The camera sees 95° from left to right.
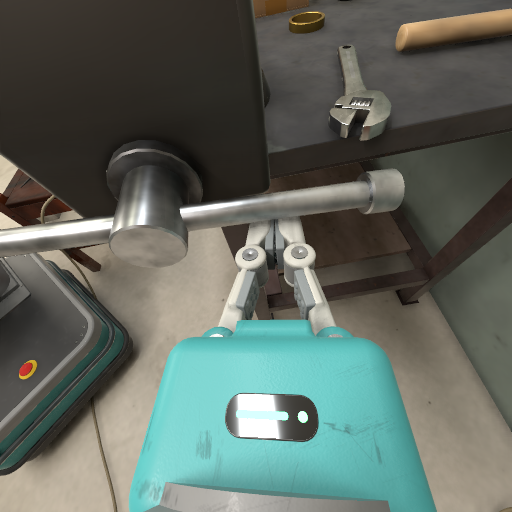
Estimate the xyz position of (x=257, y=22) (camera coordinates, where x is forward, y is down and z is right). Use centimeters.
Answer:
(43.6, -43.4, 0.3)

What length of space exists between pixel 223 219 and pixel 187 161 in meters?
0.03

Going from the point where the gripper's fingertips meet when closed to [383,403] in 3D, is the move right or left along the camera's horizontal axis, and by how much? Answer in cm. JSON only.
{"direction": "right", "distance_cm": 1.6}

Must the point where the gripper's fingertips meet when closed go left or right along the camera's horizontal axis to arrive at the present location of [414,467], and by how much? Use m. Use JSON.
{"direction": "right", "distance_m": 0.018}

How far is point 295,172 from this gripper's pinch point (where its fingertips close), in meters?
0.21

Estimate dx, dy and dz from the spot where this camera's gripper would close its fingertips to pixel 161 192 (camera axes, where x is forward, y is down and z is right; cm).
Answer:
(-2.2, -1.0, -4.9)

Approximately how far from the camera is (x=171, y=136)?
4.02 inches

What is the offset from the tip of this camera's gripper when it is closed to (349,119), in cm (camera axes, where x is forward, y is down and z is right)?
(9.5, -10.9, 7.6)

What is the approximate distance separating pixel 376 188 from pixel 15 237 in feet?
0.50

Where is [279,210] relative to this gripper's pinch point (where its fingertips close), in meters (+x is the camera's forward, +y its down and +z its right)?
(-0.017, -0.004, 0.000)

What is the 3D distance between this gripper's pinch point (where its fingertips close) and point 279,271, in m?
0.67

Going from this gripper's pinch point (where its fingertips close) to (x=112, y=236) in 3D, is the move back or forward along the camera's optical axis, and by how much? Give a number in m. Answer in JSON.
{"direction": "back", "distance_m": 0.032}

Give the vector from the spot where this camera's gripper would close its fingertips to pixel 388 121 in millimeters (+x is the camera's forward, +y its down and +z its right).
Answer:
(110, -116, 119)

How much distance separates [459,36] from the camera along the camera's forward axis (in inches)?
10.99

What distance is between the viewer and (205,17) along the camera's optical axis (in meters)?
0.08

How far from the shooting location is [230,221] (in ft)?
0.34

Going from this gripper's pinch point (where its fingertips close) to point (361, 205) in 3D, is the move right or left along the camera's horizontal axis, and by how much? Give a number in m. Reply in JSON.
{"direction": "right", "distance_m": 0.038}

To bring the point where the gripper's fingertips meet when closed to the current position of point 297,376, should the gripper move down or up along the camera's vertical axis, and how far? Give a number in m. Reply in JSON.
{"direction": "down", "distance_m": 0.043}

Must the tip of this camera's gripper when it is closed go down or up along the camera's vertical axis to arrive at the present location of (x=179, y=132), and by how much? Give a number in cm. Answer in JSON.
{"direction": "up", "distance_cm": 3.8}
